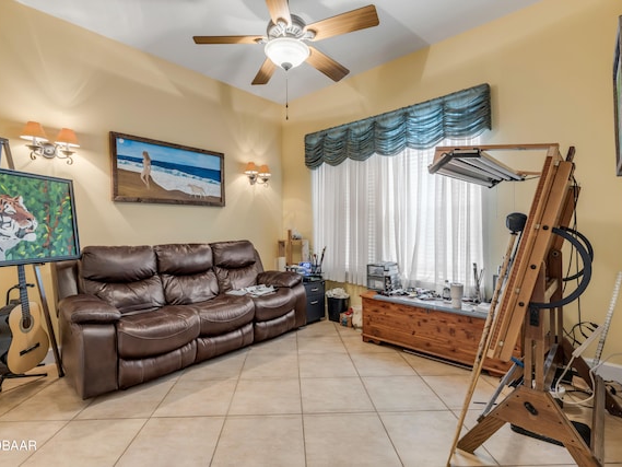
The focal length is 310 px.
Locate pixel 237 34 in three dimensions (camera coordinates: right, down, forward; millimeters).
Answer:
(-747, -2013, 3131)

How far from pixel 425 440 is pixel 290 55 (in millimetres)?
2700

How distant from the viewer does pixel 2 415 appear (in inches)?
78.3

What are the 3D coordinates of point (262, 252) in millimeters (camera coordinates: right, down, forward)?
(-733, 279, 4676)

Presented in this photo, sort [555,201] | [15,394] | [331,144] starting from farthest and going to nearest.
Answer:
[331,144] > [15,394] > [555,201]

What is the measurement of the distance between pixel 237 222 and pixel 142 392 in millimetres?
2460

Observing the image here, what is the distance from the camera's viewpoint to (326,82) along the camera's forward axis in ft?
13.8

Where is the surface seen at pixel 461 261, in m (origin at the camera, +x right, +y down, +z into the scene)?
(1.49, 0.28, 3.18)

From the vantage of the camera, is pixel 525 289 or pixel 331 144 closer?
pixel 525 289

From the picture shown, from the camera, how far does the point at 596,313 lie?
2532 mm

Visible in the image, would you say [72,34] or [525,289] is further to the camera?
[72,34]

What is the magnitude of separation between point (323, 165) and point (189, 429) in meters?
3.46

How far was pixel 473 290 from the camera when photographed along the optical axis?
3097mm

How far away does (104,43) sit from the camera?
313 cm

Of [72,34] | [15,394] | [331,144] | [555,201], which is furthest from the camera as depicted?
[331,144]

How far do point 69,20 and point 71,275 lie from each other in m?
2.41

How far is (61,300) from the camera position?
8.35 ft

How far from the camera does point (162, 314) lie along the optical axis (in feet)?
8.66

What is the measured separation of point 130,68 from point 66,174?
1366 millimetres

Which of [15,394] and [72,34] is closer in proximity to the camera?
[15,394]

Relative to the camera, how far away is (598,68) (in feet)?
8.15

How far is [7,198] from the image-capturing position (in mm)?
2120

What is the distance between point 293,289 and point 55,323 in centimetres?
238
